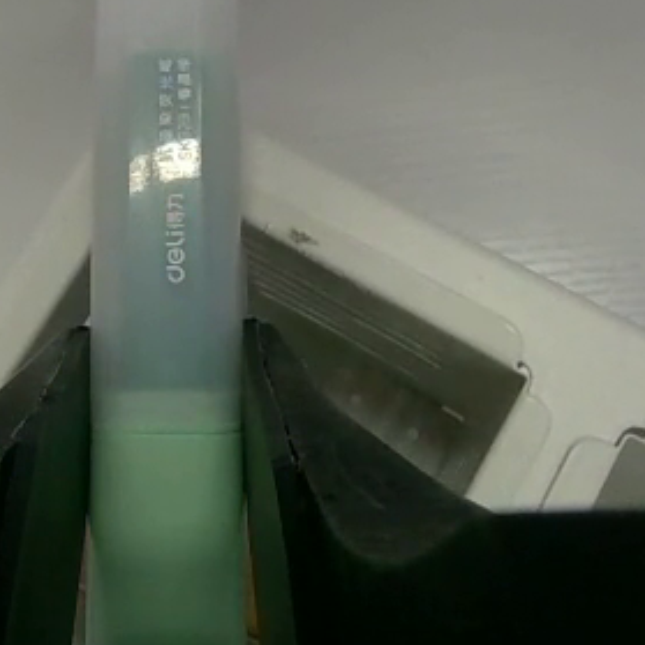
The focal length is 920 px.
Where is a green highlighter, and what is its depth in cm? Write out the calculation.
Location: (167, 643)
Edge pixels: (93, 328), (239, 328)
Size in the image = 239 - 93 = 146 px
Physical size ~ 2.2 cm
Depth = focal length * physical size / size in the image = 920 * 2.2 / 146 = 13.9 cm
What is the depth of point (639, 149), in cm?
27.7
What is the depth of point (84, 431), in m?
0.126
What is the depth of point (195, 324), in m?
0.136
